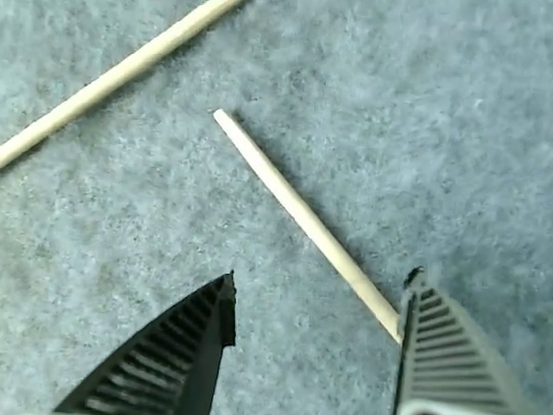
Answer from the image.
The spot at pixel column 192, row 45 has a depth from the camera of 0.145 m.
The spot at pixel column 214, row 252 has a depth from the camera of 0.149 m.
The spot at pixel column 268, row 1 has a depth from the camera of 0.139 m.
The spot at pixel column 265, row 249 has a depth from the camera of 0.146 m.
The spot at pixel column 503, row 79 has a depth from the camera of 0.128 m.
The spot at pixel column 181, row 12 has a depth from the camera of 0.145 m.
